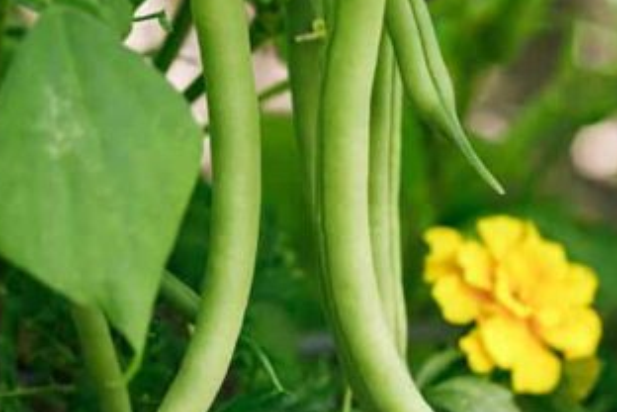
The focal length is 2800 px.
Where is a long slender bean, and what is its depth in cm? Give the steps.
Pixel: (386, 193)
Endpoints: (386, 38), (402, 351)
Apparent span = √((402 - 386)² + (351 - 38)²) = 313 px
Real span ≈ 6.7 cm
Depth = focal length × real span / apparent span = 2800 × 6.7 / 313 = 59.9 cm
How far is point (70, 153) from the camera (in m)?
0.488
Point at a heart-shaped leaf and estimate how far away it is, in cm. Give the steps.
Pixel: (86, 167)
Endpoints: (62, 8), (133, 345)
Apparent span = √((133 - 62)² + (345 - 8)²) = 344 px
Real span ≈ 6.0 cm
Depth = focal length × real span / apparent span = 2800 × 6.0 / 344 = 48.8 cm
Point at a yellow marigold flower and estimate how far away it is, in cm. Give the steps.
Pixel: (515, 300)
Endpoints: (434, 228), (584, 359)
Apparent span = √((584 - 434)² + (359 - 228)²) = 199 px
Real span ≈ 5.3 cm
Depth = focal length × real span / apparent span = 2800 × 5.3 / 199 = 74.6 cm
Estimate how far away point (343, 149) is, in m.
0.552
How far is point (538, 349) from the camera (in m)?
0.740
